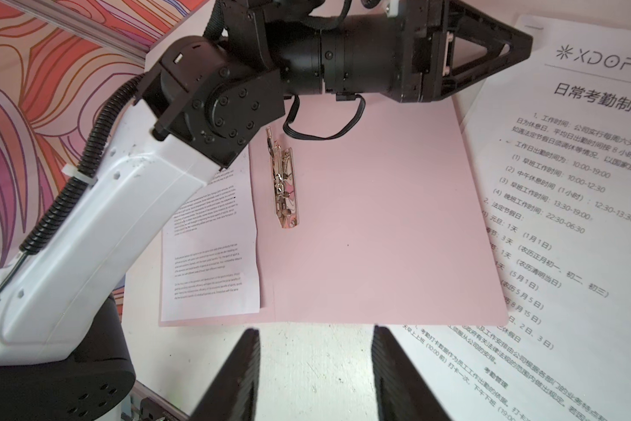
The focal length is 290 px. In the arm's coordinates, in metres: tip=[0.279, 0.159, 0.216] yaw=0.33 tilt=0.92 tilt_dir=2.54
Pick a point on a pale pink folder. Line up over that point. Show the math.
Pale pink folder: pixel (385, 256)
Going straight down, the gripper lands at: (454, 283)
Gap right in the image ≈ -0.062 m
Gap up in the image ≈ 0.021 m
Image right, in the arm's axes = (cos(yaw), sin(yaw)) = (cos(0.33), sin(0.33)) = (0.946, 0.324)
Image up, in the arm's axes = (-sin(yaw), cos(yaw)) = (-0.324, 0.946)
Move = gap right × image right + gap up × image up = -0.062 × (0.946, 0.324) + 0.021 × (-0.324, 0.946) = (-0.065, 0.000) m
Goal = tip + move = (0.279, 0.159) + (-0.065, 0.000) = (0.214, 0.159) m
Length of the move = √((-0.065)² + 0.000²) = 0.065 m
Lined up to begin with (within 0.02 m)? 0.065 ≥ 0.02, so no
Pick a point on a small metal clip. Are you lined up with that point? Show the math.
Small metal clip: pixel (280, 157)
Going straight down, the gripper lands at: (454, 283)
Gap right in the image ≈ -0.209 m
Gap up in the image ≈ 0.147 m
Image right, in the arm's axes = (cos(yaw), sin(yaw)) = (cos(0.33), sin(0.33)) = (0.946, 0.324)
Image up, in the arm's axes = (-sin(yaw), cos(yaw)) = (-0.324, 0.946)
Move = gap right × image right + gap up × image up = -0.209 × (0.946, 0.324) + 0.147 × (-0.324, 0.946) = (-0.245, 0.071) m
Goal = tip + move = (0.279, 0.159) + (-0.245, 0.071) = (0.034, 0.230) m
Length of the move = √((-0.245)² + 0.071²) = 0.255 m
Lined up (within 0.02 m)? 0.255 ≥ 0.02, so no
